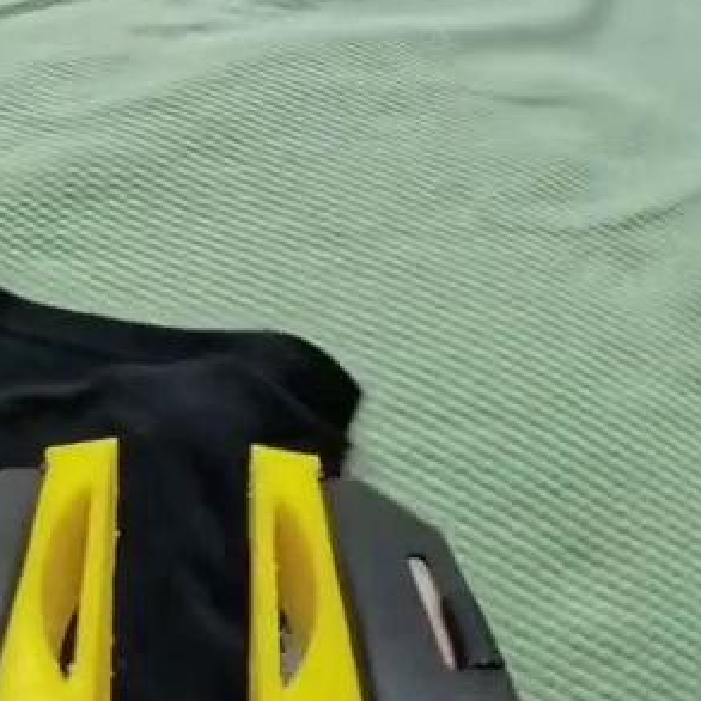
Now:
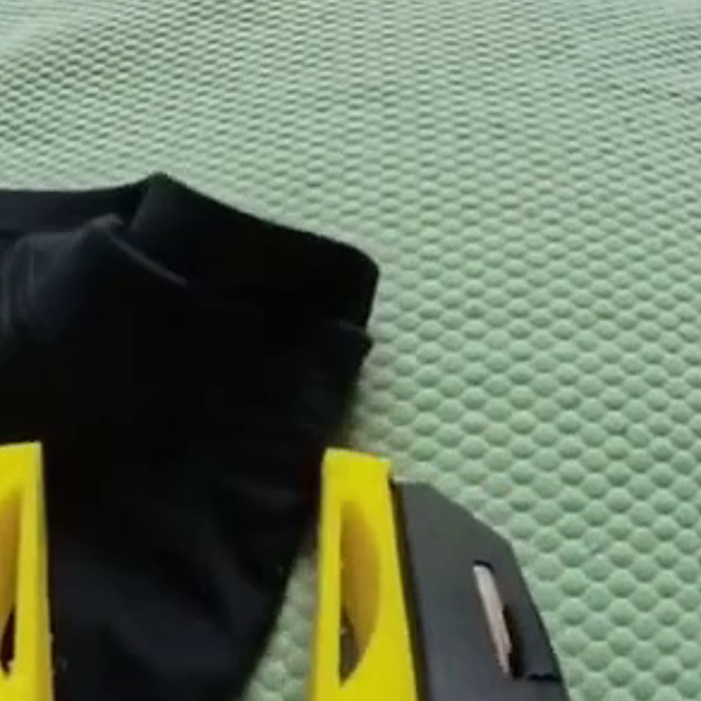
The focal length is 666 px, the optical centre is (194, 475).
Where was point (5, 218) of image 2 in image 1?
[66, 334]
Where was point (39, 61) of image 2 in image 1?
[60, 180]
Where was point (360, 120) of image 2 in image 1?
[320, 259]
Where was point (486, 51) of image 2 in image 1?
[410, 194]
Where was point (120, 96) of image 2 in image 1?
[135, 224]
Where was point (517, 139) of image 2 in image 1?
[431, 276]
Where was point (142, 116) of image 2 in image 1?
[156, 244]
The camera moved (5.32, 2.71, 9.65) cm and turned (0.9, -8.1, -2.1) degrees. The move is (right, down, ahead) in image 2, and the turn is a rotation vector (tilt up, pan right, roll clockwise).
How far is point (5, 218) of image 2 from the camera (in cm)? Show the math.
Match in image 1: (66, 334)
Lens distortion: too large to triangulate
Depth by eye ≈ 22.4 cm
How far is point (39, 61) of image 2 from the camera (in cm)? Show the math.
Match in image 1: (60, 180)
Lens distortion: too large to triangulate
Depth by eye ≈ 27.5 cm
